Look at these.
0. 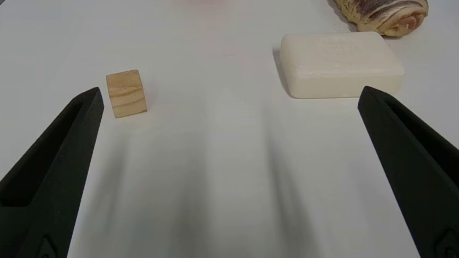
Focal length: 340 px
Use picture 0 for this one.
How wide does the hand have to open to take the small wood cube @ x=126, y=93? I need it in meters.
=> The breadth of the small wood cube @ x=126, y=93 is about 0.025 meters.
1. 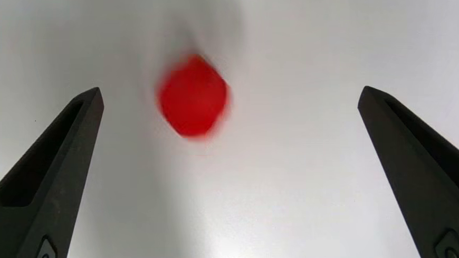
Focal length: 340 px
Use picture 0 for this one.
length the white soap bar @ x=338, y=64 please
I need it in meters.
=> Based on the photo, the length of the white soap bar @ x=338, y=64 is estimated at 0.091 meters.
